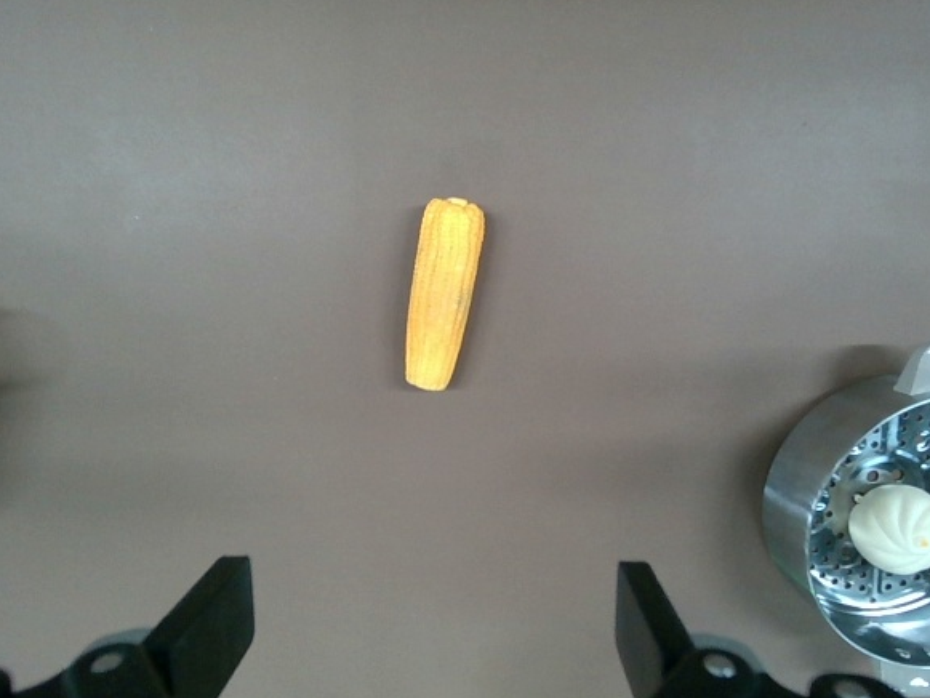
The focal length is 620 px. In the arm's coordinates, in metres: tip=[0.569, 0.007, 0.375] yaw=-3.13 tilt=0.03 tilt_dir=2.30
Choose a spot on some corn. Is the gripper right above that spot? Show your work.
Corn: at (453, 220)
Going straight down, the gripper lands at: (455, 363)
Error right in the image ≈ 0.001 m
Error up in the image ≈ 0.115 m
Image right, in the arm's axes = (cos(yaw), sin(yaw)) = (cos(-3.13), sin(-3.13)) = (-1.000, -0.012)
Image up, in the arm's axes = (-sin(yaw), cos(yaw)) = (0.012, -1.000)
Move = error right * image right + error up * image up = 0.001 * (-1.000, -0.012) + 0.115 * (0.012, -1.000) = (0.000, -0.115) m
Goal = tip + move = (0.569, 0.007) + (0.000, -0.115) = (0.569, -0.108) m
Distance to move = sqrt(0.000^2 + (-0.115)^2) = 0.115 m
Lined up (within 0.02 m)? 0.115 >= 0.02, so no
